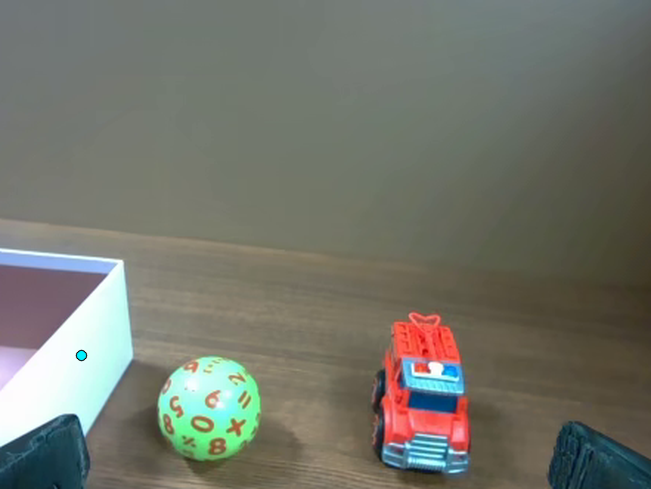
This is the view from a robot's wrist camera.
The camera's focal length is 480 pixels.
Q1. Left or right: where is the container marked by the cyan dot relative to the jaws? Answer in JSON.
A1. {"estimate": "left"}

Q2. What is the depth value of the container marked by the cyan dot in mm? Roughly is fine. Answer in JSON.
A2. {"estimate_mm": 297}

